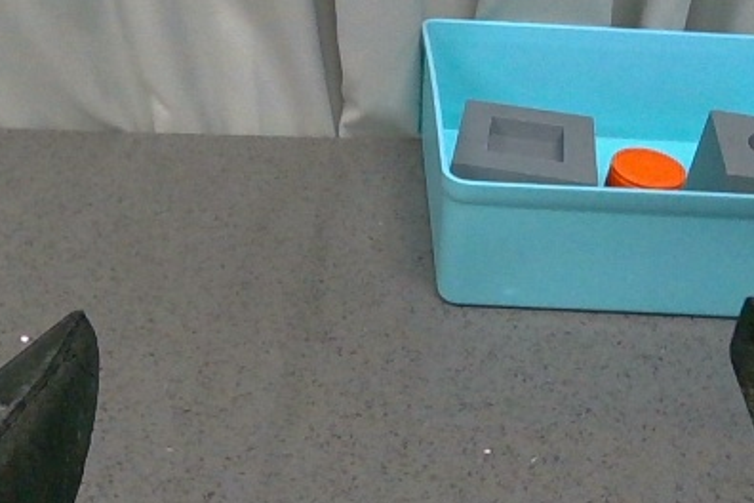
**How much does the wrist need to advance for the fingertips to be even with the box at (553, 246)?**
29.5cm along the approach axis.

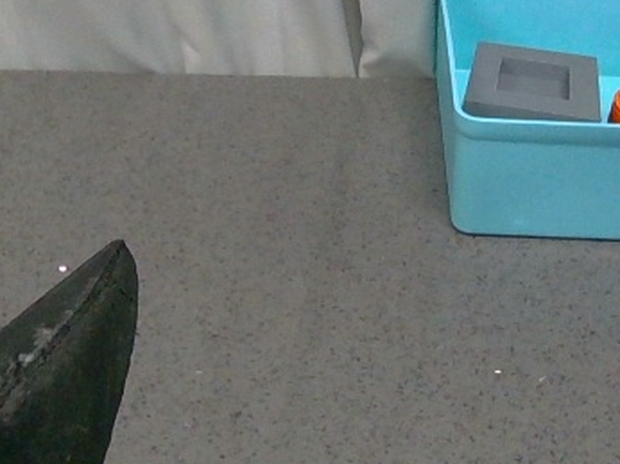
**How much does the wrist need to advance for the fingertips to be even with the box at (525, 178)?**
29.7cm along the approach axis.

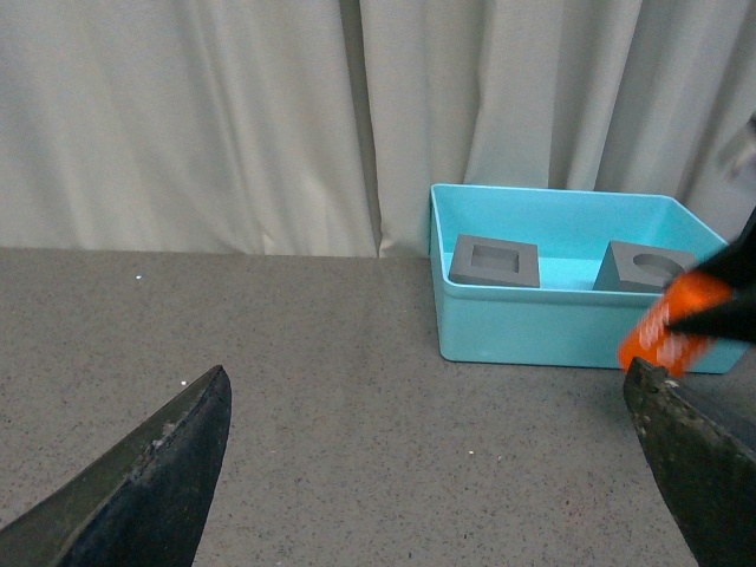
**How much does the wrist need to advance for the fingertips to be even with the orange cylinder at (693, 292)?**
17.6cm along the approach axis.

